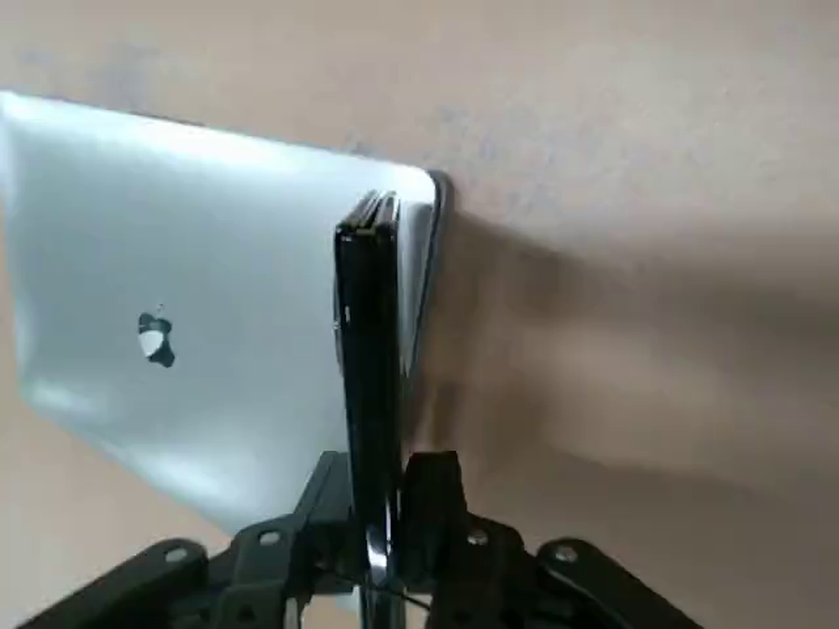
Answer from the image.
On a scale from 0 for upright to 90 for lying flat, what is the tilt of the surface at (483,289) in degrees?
90 deg

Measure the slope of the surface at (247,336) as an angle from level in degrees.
0 deg

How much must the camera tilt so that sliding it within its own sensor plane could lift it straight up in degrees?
60 deg

